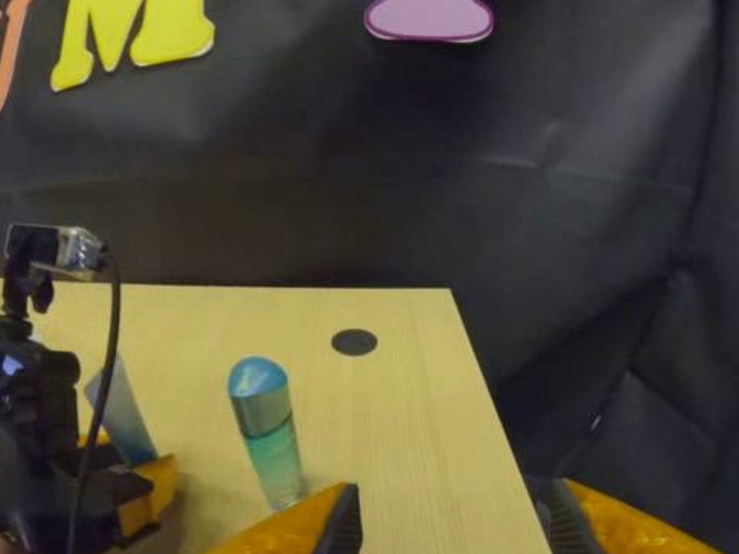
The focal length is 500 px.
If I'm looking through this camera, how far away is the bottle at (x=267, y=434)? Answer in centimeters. 29.6 cm
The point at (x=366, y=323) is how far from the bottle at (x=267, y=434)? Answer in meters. 0.358 m
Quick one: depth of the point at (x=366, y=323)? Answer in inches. 25.4 in
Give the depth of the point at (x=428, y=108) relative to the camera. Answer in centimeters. 65.4 cm
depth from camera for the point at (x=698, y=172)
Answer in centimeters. 70.0 cm
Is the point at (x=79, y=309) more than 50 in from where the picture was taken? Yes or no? No
